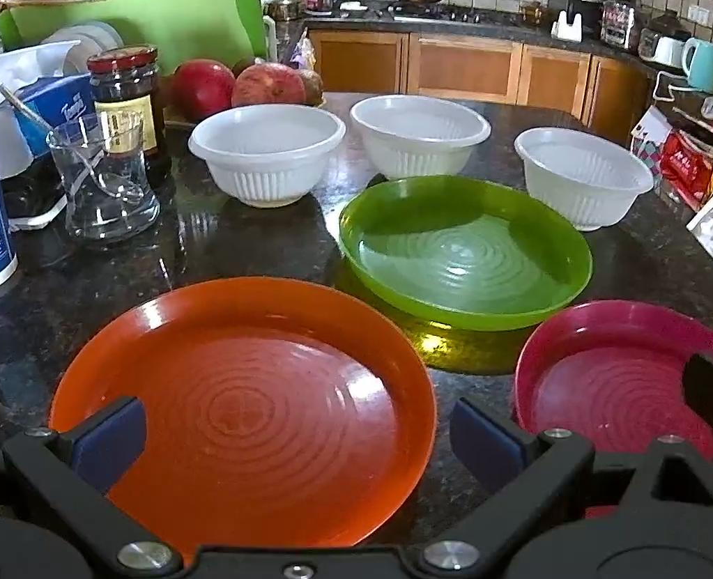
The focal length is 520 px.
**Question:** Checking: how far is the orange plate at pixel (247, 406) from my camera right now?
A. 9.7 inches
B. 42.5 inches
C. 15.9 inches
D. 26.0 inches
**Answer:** A

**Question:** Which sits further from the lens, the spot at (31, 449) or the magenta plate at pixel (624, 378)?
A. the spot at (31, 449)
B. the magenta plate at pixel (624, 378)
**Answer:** B

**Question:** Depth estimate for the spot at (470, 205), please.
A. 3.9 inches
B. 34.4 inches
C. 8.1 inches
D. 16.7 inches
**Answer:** D

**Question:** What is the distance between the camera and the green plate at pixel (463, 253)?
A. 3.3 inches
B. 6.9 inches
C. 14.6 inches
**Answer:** C

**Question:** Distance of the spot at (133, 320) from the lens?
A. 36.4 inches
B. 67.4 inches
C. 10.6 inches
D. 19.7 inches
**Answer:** C

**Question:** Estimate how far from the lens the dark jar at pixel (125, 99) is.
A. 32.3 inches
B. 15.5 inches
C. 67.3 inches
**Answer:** B

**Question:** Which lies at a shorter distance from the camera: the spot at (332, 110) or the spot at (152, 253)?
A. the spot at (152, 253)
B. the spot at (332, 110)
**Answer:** A

